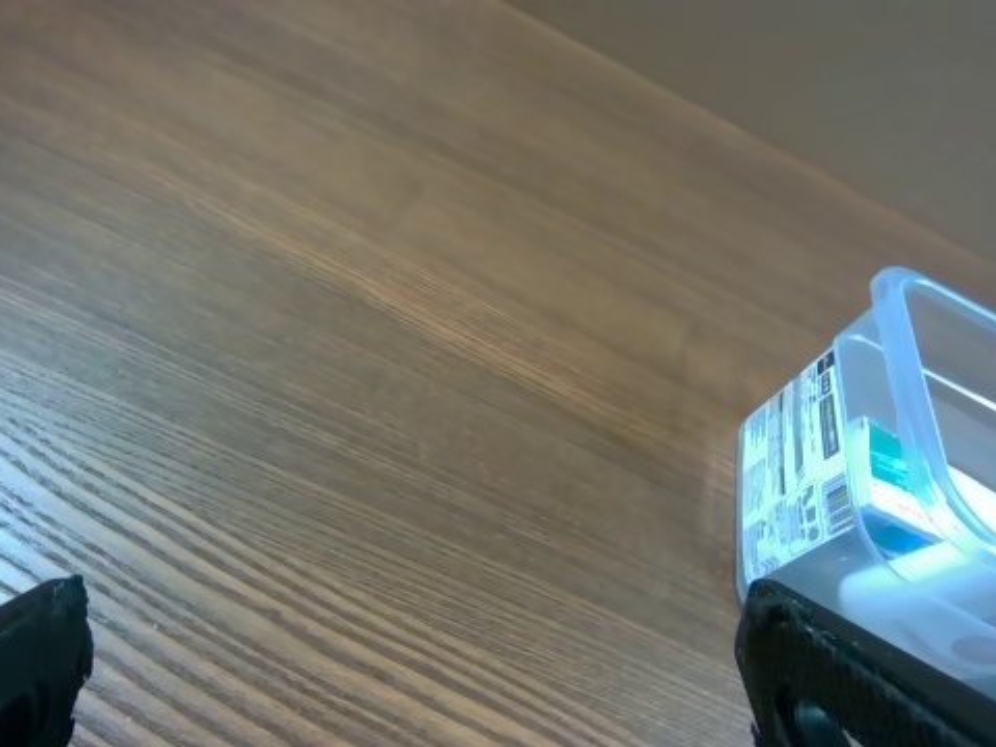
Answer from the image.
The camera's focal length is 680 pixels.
Query: How much does the wrist need to advance for the fingertips to be even with the container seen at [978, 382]?
1) 11 cm
2) 18 cm
Result: 2) 18 cm
Query: Relative to my fingertips, how far to the side is the container?
1) right: 23 cm
2) left: 23 cm
Result: 1) right: 23 cm
